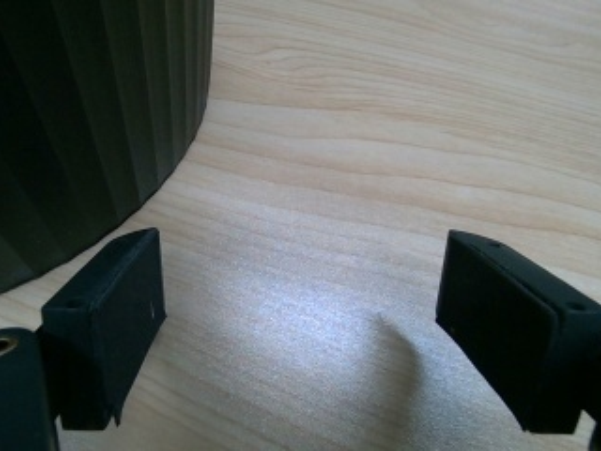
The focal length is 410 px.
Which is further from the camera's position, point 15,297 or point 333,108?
point 333,108

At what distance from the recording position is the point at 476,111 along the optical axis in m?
0.176

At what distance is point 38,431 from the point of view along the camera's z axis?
43mm

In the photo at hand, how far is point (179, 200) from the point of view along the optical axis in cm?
12.9

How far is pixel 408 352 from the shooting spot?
11.4 centimetres

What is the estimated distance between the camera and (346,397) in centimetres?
10.5

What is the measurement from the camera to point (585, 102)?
0.628ft

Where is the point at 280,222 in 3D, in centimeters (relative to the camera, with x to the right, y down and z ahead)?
(-0.7, -0.1, 13.0)

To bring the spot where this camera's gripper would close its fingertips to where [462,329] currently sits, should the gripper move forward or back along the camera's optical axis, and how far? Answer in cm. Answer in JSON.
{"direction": "back", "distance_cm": 2.5}

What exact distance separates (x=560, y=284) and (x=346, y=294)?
5.8cm

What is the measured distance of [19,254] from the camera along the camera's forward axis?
0.313 feet

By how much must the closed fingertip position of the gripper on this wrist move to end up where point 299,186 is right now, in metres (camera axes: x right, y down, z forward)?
(0.000, -0.020, 0.026)

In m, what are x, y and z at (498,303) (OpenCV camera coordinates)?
(0.036, 0.014, 0.077)

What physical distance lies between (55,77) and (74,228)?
4.6 cm

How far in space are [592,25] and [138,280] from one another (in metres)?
0.270

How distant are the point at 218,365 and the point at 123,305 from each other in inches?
1.62

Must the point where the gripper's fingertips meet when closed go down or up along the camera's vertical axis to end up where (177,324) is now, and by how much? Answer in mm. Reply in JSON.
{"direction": "down", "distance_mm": 20}

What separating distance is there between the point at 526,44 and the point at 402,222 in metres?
0.140

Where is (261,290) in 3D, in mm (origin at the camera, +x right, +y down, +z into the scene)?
(-11, 19, 117)

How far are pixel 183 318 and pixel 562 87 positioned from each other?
195 mm

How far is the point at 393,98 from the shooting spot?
17.2cm

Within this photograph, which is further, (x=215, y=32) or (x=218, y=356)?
(x=215, y=32)

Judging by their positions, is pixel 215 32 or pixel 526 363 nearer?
pixel 526 363

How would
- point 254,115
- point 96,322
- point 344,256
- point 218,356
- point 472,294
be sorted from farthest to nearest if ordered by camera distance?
point 254,115
point 344,256
point 218,356
point 472,294
point 96,322

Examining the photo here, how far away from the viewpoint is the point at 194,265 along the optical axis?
117 mm

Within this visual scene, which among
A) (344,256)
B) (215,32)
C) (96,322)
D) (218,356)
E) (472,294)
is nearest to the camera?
(96,322)

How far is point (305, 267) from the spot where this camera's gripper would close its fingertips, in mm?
12
